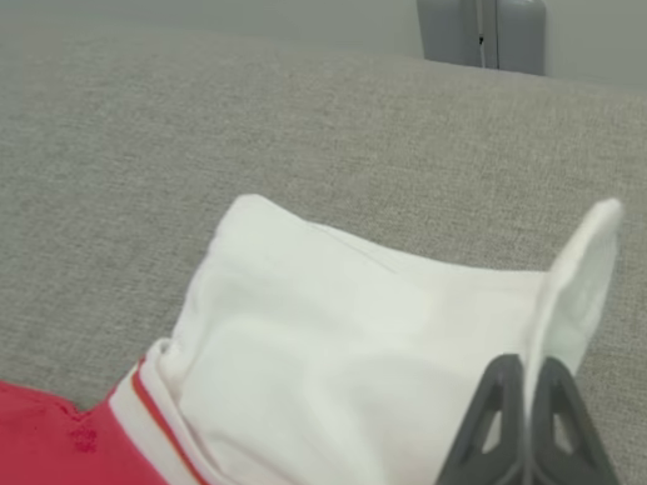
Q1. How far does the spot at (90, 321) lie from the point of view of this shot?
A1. Its depth is about 20.3cm.

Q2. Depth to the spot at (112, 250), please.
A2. Estimated at 22.1cm.

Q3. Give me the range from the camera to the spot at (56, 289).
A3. The camera is 21.5cm from the spot at (56, 289).

